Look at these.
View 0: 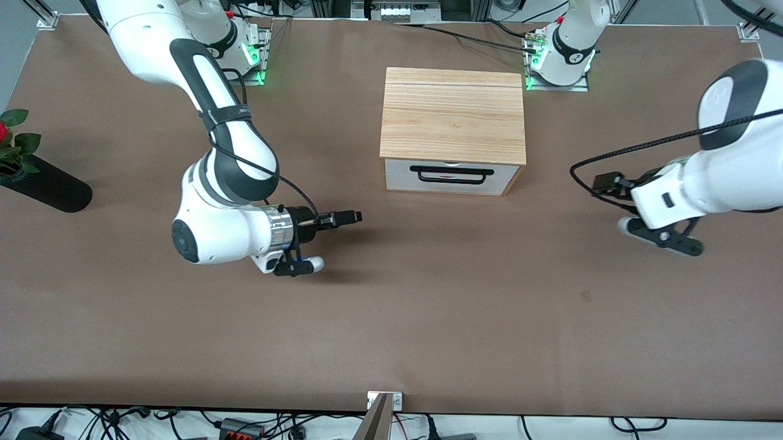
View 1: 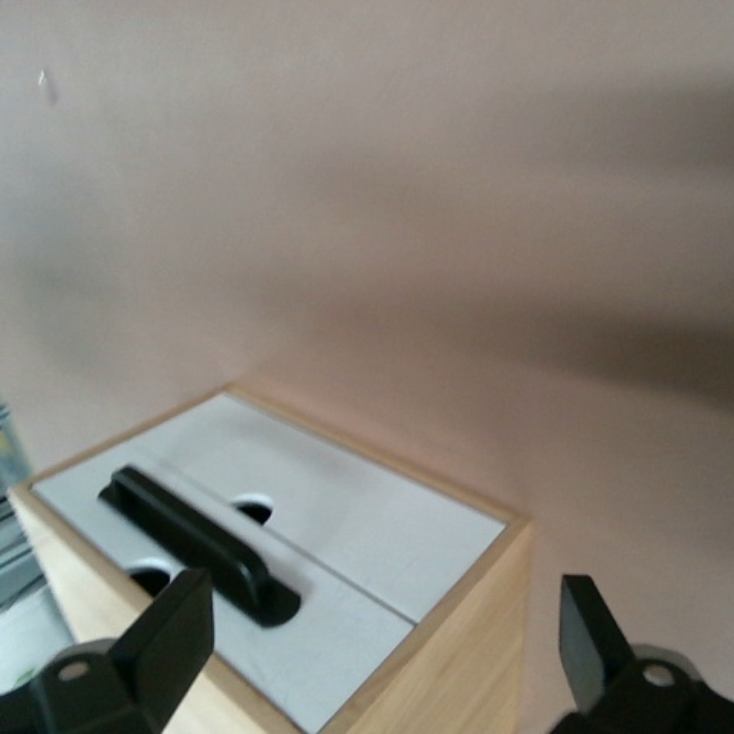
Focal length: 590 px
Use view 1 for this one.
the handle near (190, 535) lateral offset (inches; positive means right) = -5.4
